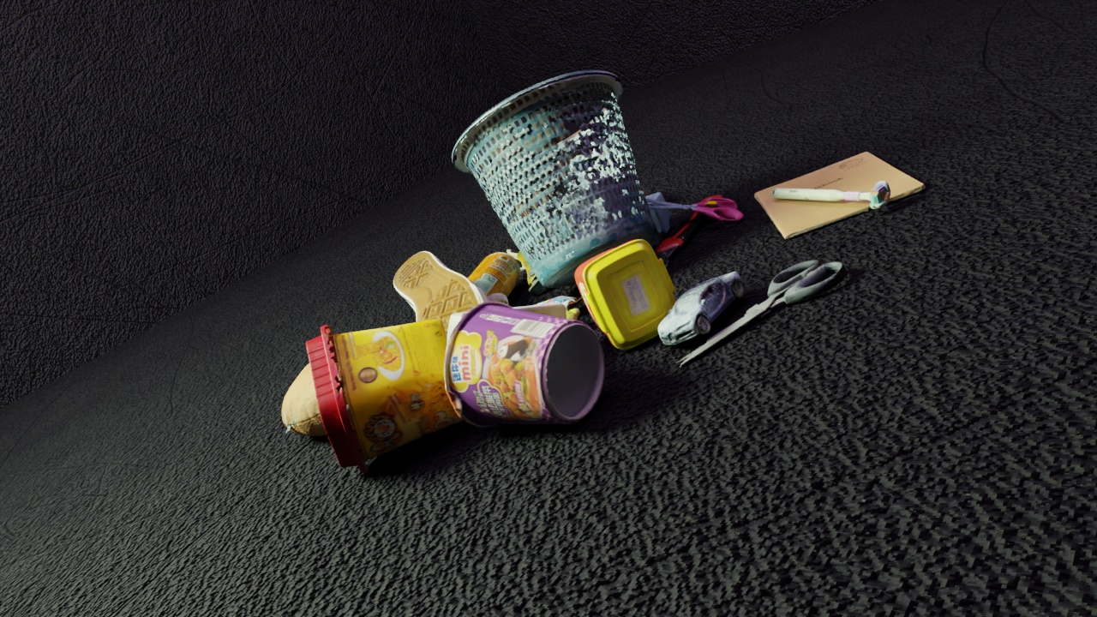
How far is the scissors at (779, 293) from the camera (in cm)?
69.4
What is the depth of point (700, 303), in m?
0.70
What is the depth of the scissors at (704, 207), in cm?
98.5
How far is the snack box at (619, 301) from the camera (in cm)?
75.9
